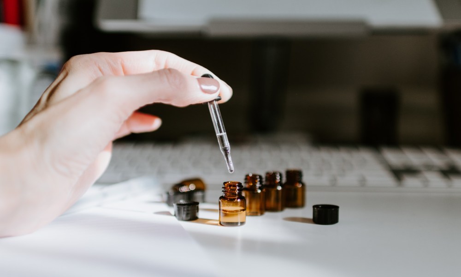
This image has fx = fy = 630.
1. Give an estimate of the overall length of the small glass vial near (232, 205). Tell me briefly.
About 2.2 centimeters.
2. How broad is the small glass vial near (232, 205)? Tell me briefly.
Just about 1.3 centimeters.
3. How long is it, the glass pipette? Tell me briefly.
Maybe 5.3 centimeters.
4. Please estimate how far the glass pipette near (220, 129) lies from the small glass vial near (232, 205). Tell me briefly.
Approximately 4.1 centimeters.
